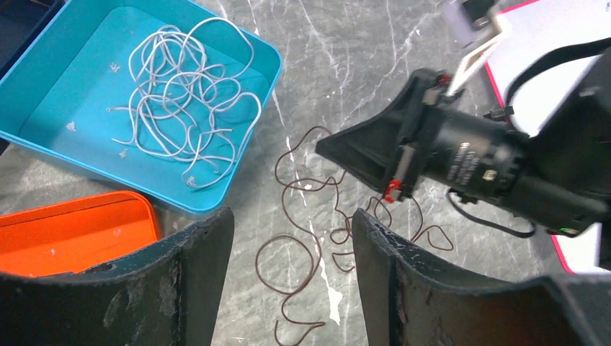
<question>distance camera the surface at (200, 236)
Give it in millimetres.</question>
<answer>~102mm</answer>
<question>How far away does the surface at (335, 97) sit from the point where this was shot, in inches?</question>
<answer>~15.6in</answer>
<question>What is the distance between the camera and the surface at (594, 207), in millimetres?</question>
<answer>~183mm</answer>
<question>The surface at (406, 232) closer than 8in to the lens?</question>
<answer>nope</answer>
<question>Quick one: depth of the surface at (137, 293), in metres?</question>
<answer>~0.064m</answer>
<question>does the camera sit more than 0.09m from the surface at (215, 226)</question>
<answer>yep</answer>
